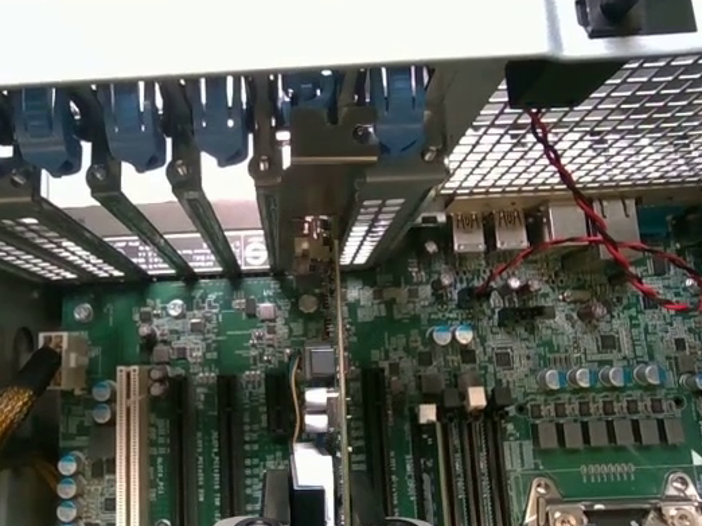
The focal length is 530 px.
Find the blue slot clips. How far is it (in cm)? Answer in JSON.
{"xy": [135, 117], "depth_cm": 11.7}
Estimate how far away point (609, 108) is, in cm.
14.0
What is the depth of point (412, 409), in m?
0.224
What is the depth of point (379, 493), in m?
0.217
